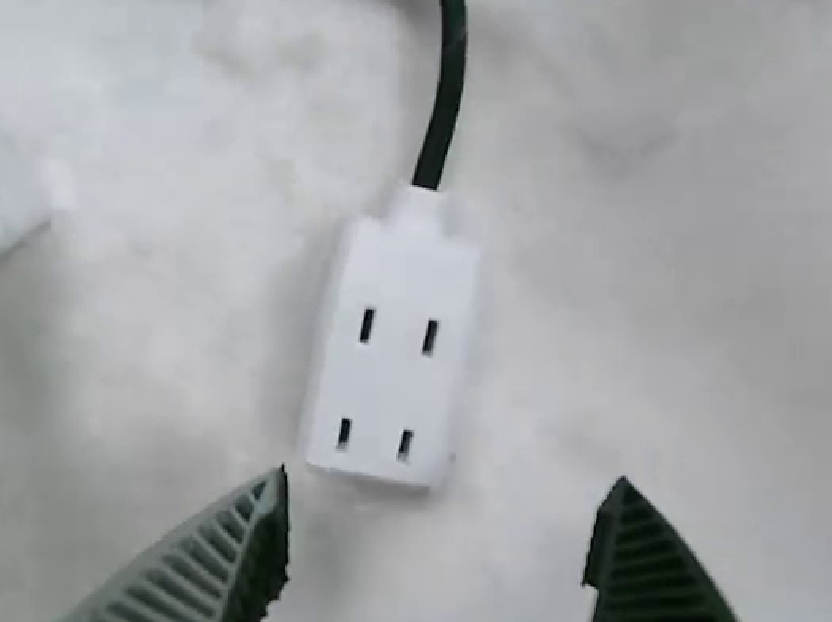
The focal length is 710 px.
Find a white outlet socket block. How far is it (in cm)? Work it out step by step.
Position in the image: (398, 314)
Edges: (371, 478), (422, 189)
Span in the image = √((422 - 371)² + (478 - 189)²) = 293 px
Physical span ≈ 6.3 cm
Distance from the camera = focal length · physical span / span in the image = 710 · 6.3 / 293 = 15.3 cm
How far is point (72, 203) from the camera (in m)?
0.149
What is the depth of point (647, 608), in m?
0.092
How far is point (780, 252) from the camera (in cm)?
14.2
